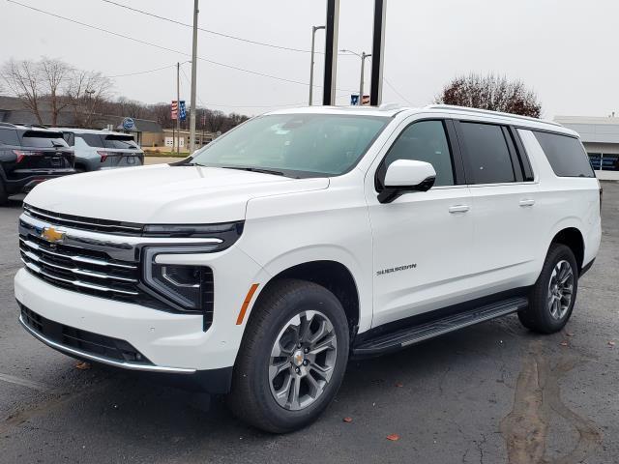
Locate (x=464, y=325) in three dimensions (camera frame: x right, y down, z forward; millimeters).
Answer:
(1124, 676, 4668)

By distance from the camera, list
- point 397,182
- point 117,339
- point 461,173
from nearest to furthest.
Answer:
point 117,339, point 397,182, point 461,173

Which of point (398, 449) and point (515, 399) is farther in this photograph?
point (515, 399)

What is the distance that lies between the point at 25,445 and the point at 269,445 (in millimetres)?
1281

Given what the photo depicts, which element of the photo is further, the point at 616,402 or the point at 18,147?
the point at 18,147

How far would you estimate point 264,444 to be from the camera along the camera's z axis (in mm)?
3520

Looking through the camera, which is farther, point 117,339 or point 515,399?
point 515,399

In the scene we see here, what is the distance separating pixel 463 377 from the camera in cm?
477

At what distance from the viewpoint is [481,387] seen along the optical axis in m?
4.59

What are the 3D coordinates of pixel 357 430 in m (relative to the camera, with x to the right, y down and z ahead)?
(0.28, 1.16, 3.75)

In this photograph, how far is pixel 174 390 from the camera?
165 inches

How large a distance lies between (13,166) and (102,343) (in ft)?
38.7

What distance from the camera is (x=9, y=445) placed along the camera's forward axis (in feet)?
11.1

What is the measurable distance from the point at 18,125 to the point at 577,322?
12.3 m

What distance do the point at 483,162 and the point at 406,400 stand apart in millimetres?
1955

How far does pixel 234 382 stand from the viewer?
3.34 meters

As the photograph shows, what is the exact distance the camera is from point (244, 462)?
10.8ft

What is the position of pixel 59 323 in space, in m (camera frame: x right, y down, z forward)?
(-1.28, 0.47, 3.29)

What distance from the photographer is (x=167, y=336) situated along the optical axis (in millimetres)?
3066

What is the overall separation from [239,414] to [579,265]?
423 cm

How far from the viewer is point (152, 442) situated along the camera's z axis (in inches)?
137

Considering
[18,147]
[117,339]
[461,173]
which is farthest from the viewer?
[18,147]

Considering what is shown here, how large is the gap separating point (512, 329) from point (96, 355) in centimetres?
426
